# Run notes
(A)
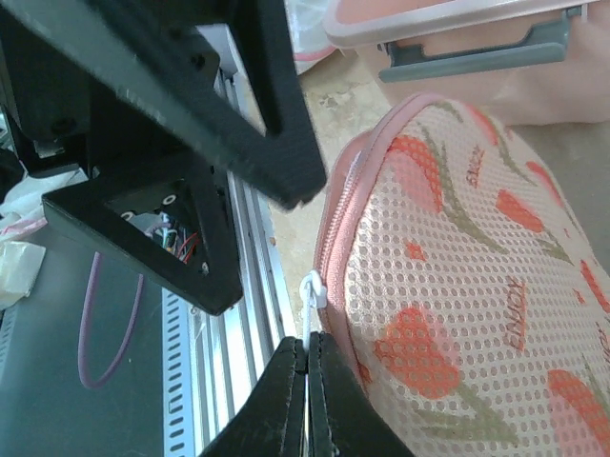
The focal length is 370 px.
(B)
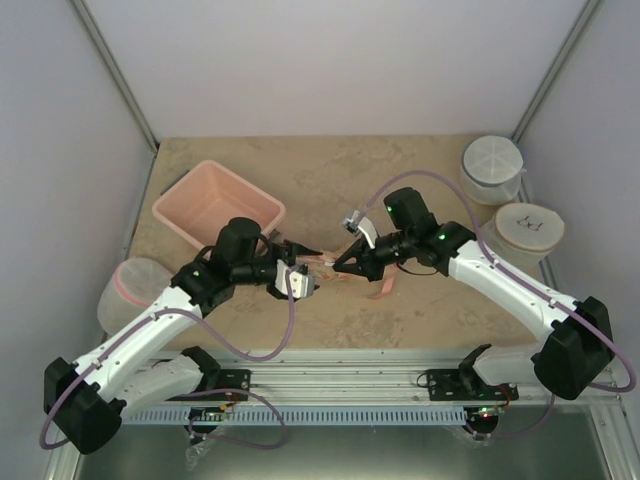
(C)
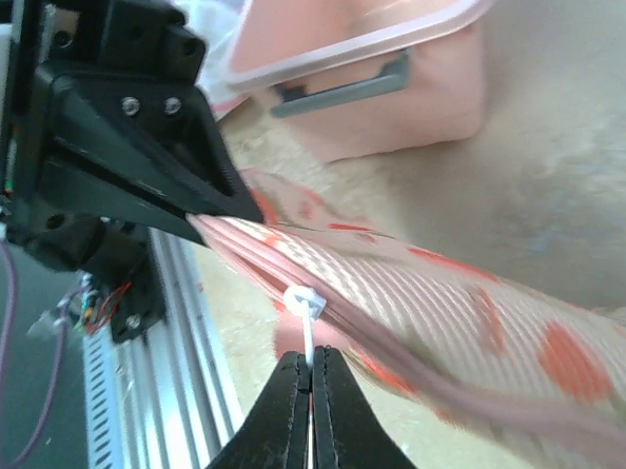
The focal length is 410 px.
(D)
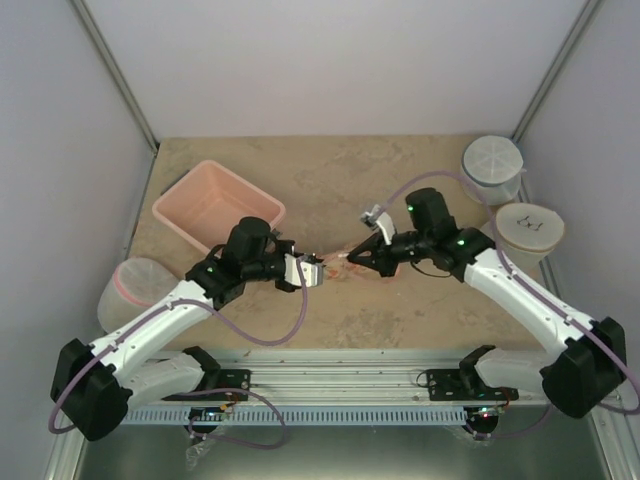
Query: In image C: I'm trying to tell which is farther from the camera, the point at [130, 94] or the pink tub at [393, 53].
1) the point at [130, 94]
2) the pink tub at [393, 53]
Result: 2
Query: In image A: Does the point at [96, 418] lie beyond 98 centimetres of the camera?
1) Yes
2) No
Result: 2
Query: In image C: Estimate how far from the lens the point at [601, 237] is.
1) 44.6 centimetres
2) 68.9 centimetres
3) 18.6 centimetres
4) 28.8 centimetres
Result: 4
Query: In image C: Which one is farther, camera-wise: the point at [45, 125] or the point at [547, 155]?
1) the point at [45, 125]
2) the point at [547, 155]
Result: 2
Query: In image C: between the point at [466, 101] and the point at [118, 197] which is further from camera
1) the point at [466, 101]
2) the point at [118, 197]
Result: 1
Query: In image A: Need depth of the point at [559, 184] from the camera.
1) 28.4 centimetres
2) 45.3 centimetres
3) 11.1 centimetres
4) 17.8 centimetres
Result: 1
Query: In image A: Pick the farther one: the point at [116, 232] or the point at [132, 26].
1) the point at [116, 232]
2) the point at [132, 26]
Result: 1
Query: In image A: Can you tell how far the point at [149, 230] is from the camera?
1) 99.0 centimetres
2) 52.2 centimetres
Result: 2
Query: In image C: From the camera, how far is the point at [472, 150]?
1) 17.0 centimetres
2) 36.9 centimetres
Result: 2
